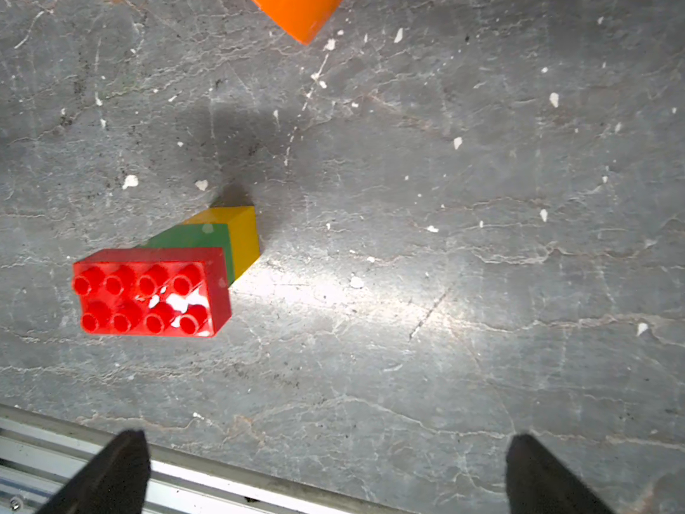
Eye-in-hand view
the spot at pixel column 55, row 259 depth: 31 cm
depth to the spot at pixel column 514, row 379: 27 cm
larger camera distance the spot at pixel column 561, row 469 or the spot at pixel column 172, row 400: the spot at pixel column 172, row 400
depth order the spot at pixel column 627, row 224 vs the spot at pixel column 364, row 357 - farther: the spot at pixel column 364, row 357
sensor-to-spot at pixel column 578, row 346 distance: 25 cm
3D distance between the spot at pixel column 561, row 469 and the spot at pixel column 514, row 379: 19 cm
